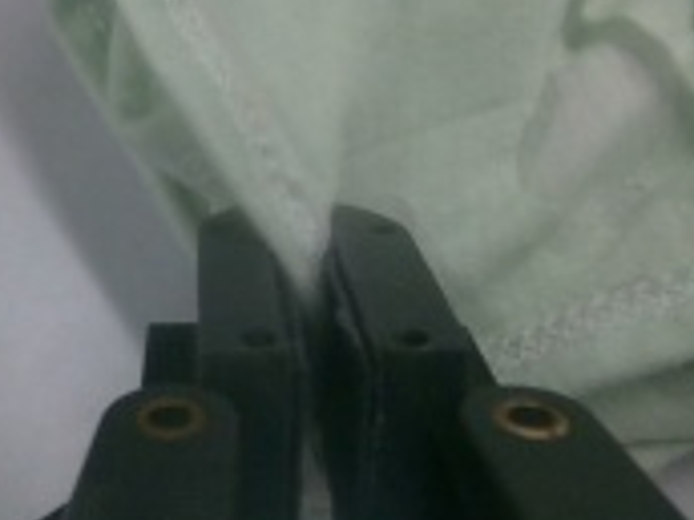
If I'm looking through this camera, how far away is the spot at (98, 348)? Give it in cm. Approx. 11.3 centimetres.
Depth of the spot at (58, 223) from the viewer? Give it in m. Approx. 0.120 metres.
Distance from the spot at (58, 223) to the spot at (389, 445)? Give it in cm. Approx. 6.4 centimetres.
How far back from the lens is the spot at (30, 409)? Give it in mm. Approx. 108 millimetres.
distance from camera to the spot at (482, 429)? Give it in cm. Approx. 7.2 centimetres.
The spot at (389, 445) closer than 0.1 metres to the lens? Yes.
